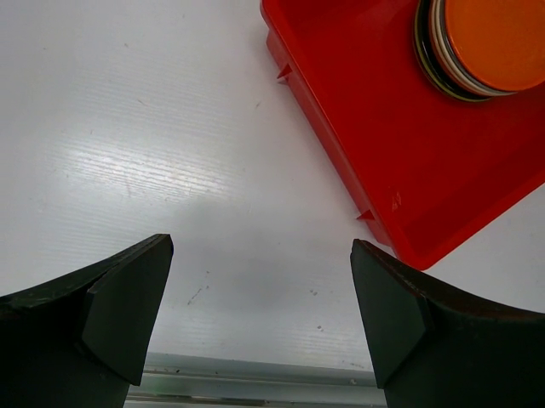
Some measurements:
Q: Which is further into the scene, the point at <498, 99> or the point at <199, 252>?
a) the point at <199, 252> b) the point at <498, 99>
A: b)
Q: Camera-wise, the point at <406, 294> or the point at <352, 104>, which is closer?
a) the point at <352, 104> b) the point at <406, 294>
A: b)
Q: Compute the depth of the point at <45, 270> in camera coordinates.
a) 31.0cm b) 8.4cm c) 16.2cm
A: a)
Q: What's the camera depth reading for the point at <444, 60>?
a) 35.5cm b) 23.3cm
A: a)
